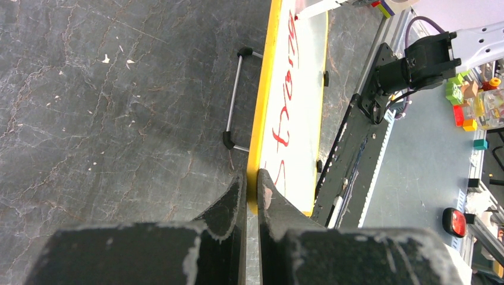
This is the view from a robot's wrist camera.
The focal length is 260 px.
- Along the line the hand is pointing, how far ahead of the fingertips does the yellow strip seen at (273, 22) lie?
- About 8.3 cm
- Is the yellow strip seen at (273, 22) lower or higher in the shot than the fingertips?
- Higher
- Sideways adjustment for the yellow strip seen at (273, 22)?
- 1.4 cm right
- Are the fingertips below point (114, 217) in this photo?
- No
